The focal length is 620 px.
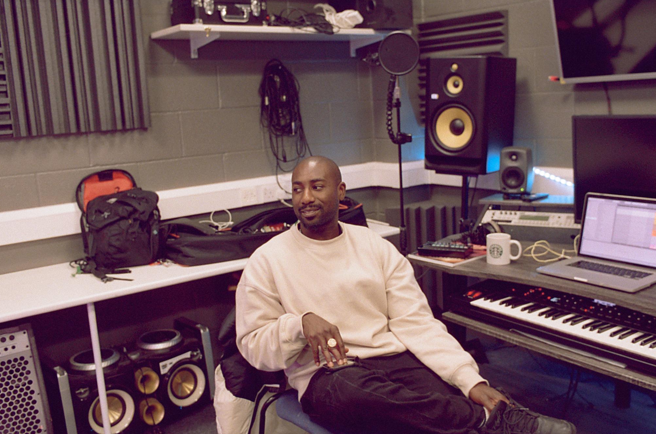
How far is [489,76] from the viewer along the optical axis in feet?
8.65

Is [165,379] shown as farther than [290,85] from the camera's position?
No

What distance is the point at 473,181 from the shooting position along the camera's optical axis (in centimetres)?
321

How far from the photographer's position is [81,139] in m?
2.64

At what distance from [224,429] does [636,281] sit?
4.26 ft

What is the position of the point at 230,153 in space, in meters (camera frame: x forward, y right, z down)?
(3.03, -0.47, -0.31)

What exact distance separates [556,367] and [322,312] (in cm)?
162

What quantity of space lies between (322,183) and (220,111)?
4.23 feet

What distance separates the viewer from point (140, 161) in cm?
279

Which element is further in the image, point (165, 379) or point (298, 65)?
point (298, 65)

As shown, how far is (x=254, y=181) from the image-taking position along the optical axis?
3.09m

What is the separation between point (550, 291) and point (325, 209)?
2.72 ft

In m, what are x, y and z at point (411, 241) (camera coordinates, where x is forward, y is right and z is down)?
(3.30, 0.44, 0.13)

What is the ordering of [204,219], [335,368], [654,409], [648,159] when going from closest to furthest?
[335,368] < [648,159] < [654,409] < [204,219]

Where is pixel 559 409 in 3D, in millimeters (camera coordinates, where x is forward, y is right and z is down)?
(2564, 960, 797)

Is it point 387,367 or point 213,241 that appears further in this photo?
point 213,241

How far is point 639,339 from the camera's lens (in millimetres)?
1703

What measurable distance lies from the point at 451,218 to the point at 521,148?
664 mm

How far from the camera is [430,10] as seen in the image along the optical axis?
335 centimetres

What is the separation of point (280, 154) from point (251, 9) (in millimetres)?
768

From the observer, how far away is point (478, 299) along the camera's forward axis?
2.12m

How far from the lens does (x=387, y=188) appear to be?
3510 mm

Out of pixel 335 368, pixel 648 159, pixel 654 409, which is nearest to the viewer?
pixel 335 368
